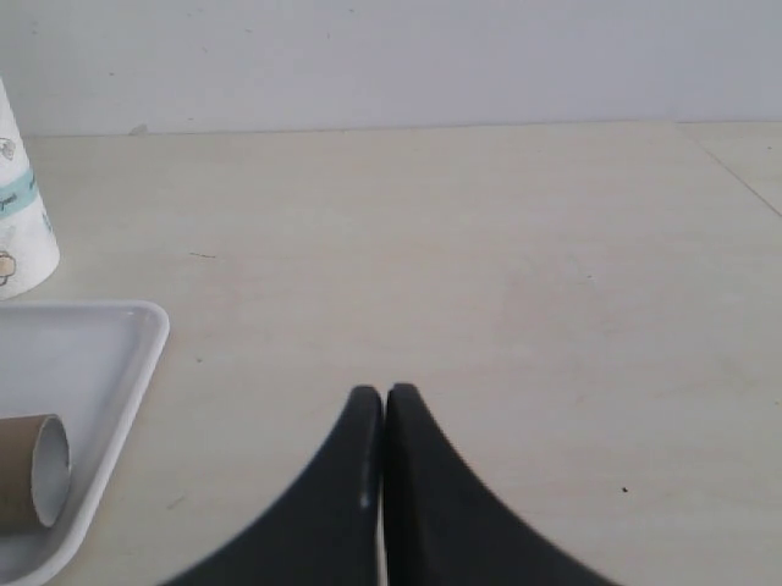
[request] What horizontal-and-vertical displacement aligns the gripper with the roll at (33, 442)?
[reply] Roughly 14.6 cm left and 8.4 cm down.
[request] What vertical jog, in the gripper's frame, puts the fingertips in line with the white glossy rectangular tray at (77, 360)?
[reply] Move 10.6 cm down.
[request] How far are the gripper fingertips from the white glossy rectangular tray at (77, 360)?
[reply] 30.5 cm away.
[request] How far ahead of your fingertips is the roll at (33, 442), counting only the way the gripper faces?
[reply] That'd be 11.2 cm.
